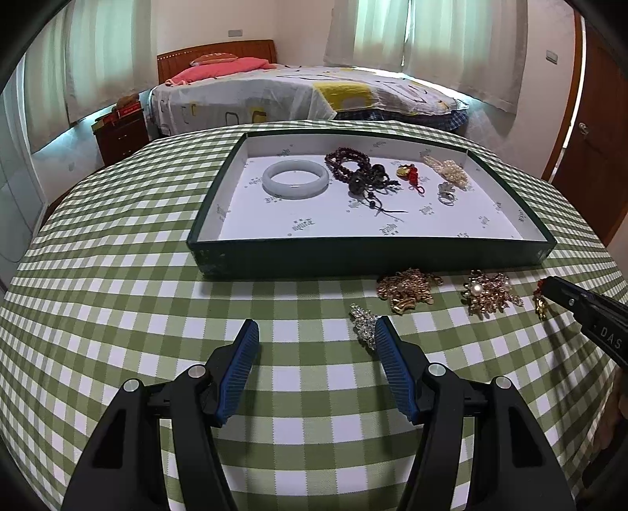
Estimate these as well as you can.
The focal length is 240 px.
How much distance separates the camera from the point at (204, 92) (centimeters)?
roughly 78.0 cm
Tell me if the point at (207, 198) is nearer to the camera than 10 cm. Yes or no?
no
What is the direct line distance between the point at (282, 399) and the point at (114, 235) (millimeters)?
roughly 232 mm
